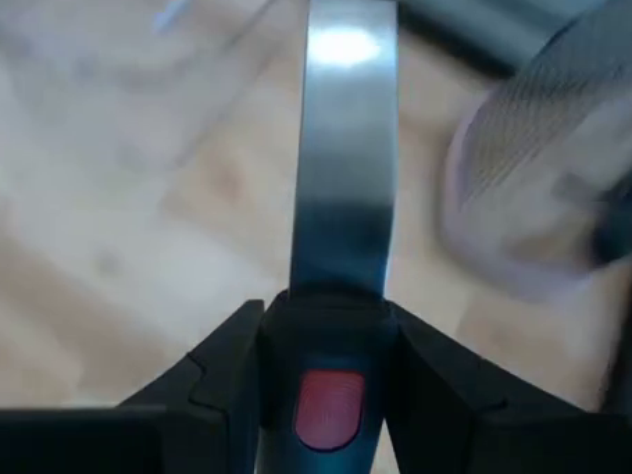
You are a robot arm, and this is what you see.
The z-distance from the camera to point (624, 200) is 24.8 centimeters.
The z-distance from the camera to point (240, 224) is 30.9 centimeters.
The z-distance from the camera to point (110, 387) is 25.4 centimeters.
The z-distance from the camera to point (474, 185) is 32.3 centimeters.
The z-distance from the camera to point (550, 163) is 26.4 centimeters.
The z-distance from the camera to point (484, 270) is 33.0 centimeters.
